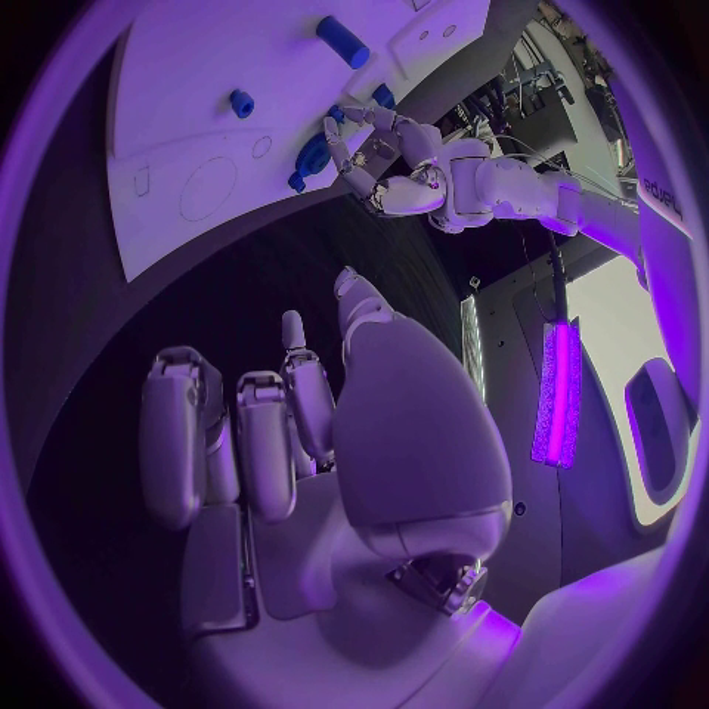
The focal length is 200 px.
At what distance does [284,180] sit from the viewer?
0.760 feet

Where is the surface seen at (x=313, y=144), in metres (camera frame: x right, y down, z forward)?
(-0.044, -0.211, 0.197)

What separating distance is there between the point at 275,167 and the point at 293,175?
4.5 cm

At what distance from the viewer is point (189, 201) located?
0.420 feet

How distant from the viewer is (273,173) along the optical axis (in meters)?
0.201

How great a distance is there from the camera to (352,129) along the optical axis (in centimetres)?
23.7

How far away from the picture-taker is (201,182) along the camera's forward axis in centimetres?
12.4

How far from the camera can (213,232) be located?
0.226 metres

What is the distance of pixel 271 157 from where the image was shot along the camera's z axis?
0.171 m

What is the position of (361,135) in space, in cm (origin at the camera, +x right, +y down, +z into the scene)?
(2.1, -31.1, 27.4)

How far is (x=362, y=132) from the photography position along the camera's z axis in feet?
0.875

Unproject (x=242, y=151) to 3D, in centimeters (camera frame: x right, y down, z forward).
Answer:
(-9.9, -15.1, 13.4)

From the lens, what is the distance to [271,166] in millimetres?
185
